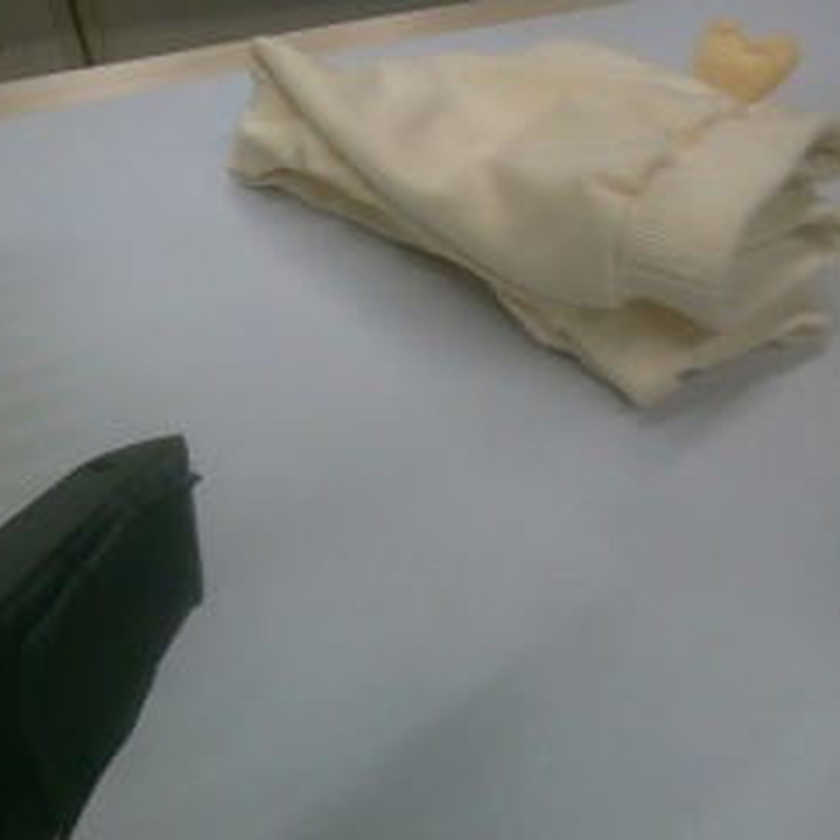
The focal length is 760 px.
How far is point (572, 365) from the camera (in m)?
0.227
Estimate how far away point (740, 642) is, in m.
0.163
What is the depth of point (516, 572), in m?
0.174
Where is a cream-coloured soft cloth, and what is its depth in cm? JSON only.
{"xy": [551, 162], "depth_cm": 20.0}
